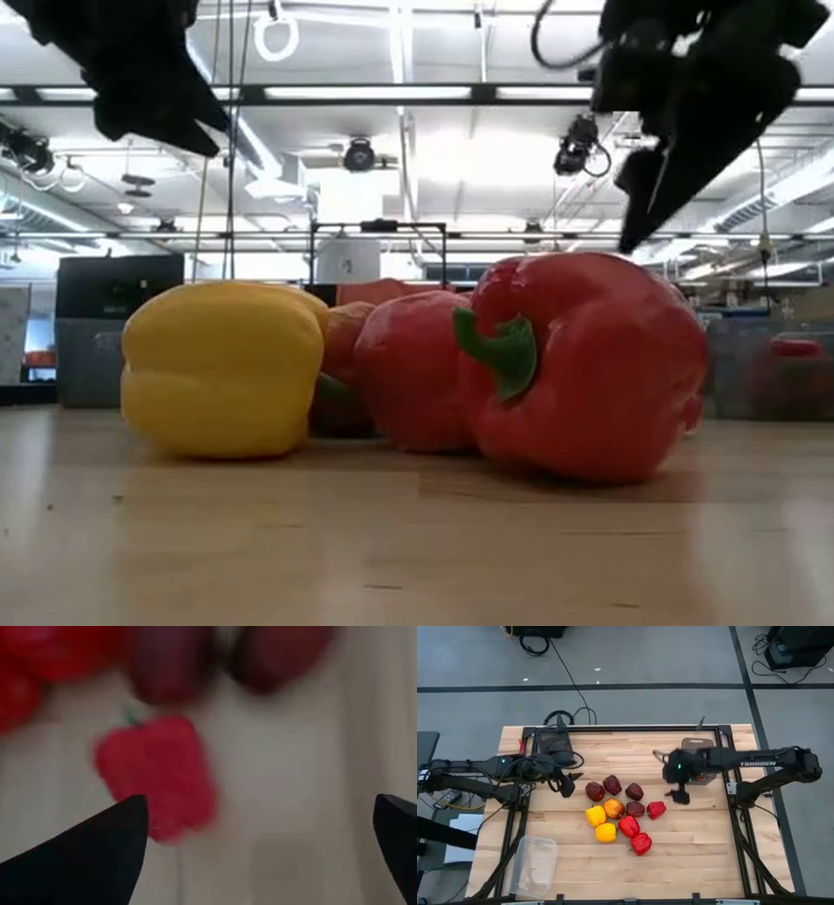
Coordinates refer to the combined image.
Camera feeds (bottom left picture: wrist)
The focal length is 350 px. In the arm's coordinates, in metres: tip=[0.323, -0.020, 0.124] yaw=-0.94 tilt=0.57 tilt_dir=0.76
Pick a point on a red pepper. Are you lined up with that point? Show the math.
Red pepper: pixel (156, 772)
Going straight down, the gripper lands at: (263, 816)
Error right in the picture ≈ -0.057 m
Error up in the picture ≈ 0.022 m
Picture right, in the arm's axes = (cos(yaw), sin(yaw)) = (cos(-0.94), sin(-0.94)) = (0.590, -0.808)
Picture up, in the arm's axes = (-sin(yaw), cos(yaw)) = (0.808, 0.590)
Move = error right × picture right + error up × picture up = -0.057 × (0.590, -0.808) + 0.022 × (0.808, 0.590) = (-0.016, 0.059) m
Goal = tip + move = (0.323, -0.020) + (-0.016, 0.059) = (0.307, 0.039) m
Distance to move = √((-0.016)² + 0.059²) = 0.061 m
Lined up (within 0.02 m)? 0.061 ≥ 0.02, so no
